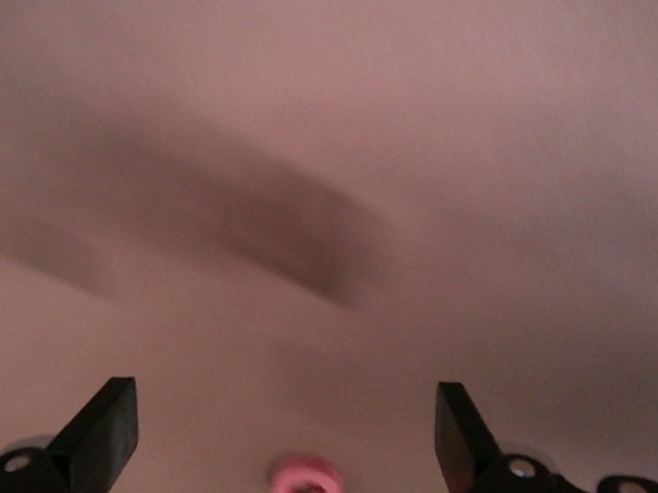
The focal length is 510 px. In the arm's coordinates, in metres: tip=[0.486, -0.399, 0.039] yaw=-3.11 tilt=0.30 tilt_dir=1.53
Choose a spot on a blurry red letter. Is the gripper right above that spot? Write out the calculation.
Blurry red letter: pixel (308, 487)
Where the gripper would land: (296, 322)
Error right in the image ~ 0.002 m
Error up in the image ~ -0.097 m
Image right, in the arm's axes = (cos(yaw), sin(yaw)) = (cos(-3.11), sin(-3.11)) = (-1.000, -0.032)
Image up, in the arm's axes = (-sin(yaw), cos(yaw)) = (0.032, -1.000)
Move = error right * image right + error up * image up = 0.002 * (-1.000, -0.032) + (-0.097) * (0.032, -1.000) = (-0.005, 0.097) m
Target = tip + move = (0.486, -0.399) + (-0.005, 0.097) = (0.481, -0.302) m
Distance to move = sqrt((-0.005)**2 + 0.097**2) = 0.097 m
Lined up (within 0.02 m)? 0.097 >= 0.02, so no
